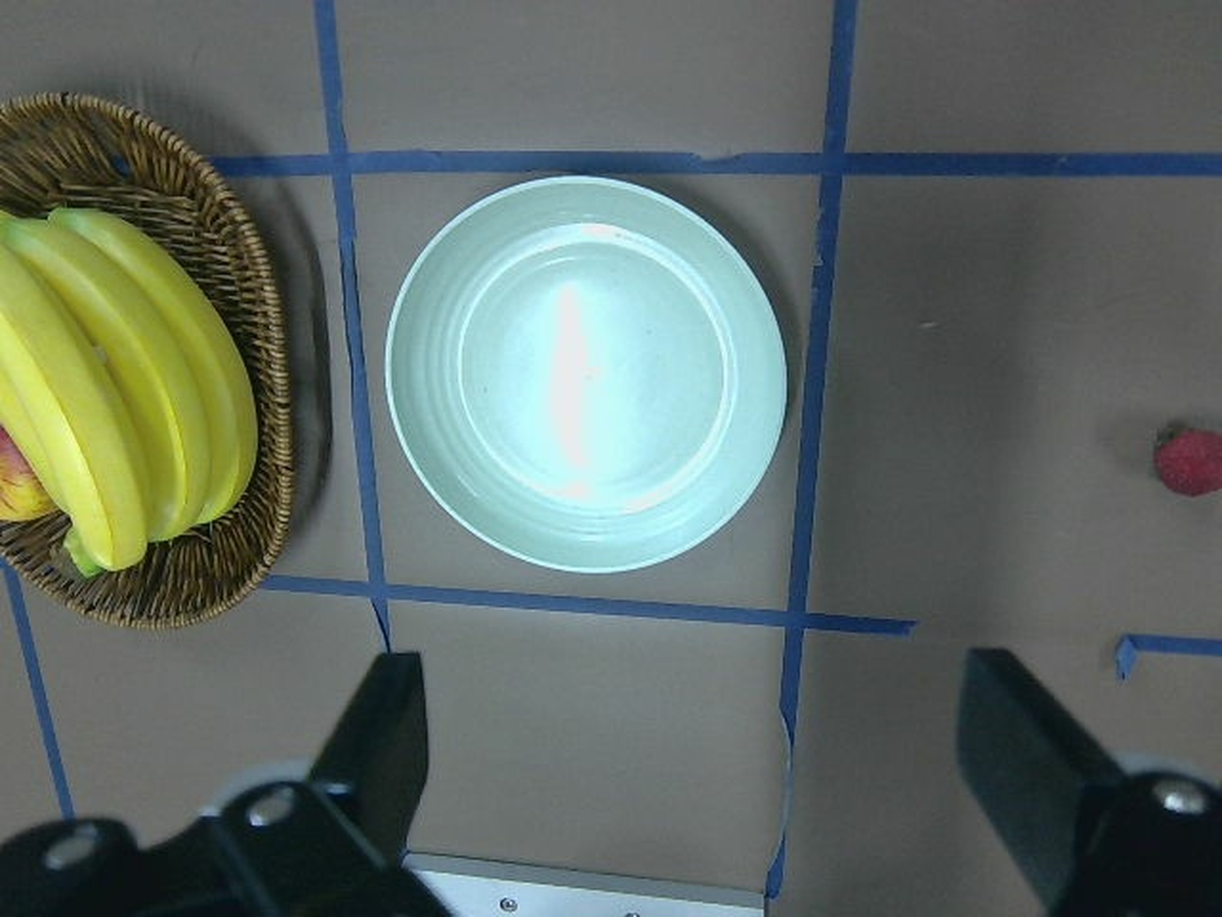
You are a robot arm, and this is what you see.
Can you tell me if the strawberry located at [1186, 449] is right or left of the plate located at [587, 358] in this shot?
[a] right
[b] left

a

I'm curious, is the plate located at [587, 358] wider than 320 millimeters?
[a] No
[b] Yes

a

